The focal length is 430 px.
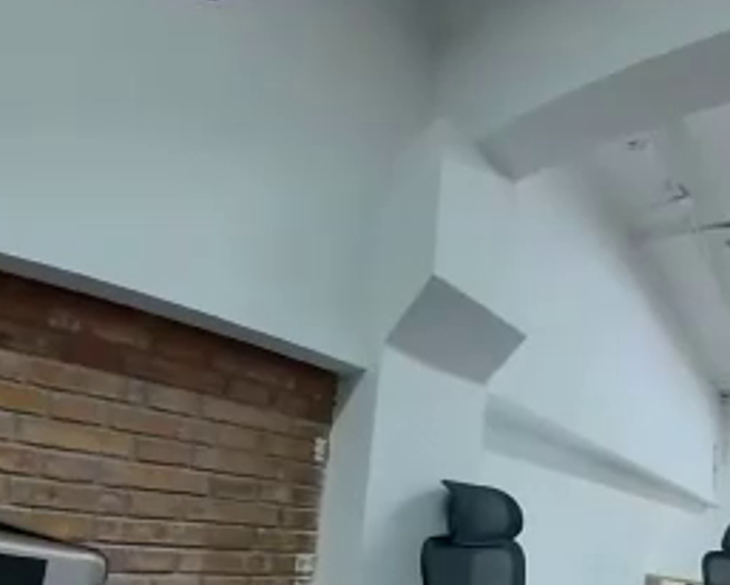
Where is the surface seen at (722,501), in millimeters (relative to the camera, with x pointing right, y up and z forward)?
(3807, -1903, 3219)

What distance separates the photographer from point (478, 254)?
115.1cm

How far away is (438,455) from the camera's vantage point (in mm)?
1061

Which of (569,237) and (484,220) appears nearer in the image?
(484,220)

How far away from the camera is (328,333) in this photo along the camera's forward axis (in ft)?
3.461

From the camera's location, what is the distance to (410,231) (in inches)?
45.20

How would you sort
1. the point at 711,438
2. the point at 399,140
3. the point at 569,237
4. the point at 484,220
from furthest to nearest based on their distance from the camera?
1. the point at 711,438
2. the point at 569,237
3. the point at 399,140
4. the point at 484,220

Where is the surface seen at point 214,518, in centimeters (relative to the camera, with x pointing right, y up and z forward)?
(-36.0, -48.0, 86.7)

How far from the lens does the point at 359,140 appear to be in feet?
4.333

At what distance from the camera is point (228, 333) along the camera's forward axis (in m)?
0.968

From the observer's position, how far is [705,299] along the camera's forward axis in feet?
9.843

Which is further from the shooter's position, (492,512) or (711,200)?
(711,200)

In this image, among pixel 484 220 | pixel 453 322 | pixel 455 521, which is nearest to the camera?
pixel 455 521

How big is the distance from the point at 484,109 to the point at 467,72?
0.859 ft

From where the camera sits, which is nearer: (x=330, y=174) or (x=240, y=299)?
(x=240, y=299)

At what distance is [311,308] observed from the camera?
3.452ft

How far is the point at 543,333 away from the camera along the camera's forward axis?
1.653m

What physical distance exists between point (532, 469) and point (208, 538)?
4.480 ft

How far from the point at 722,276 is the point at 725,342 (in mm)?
1088

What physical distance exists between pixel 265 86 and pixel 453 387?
93.7cm

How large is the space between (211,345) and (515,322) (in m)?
0.792

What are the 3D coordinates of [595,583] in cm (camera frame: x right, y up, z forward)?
(124.8, -149.7, 172.3)

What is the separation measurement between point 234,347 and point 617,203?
2.522m
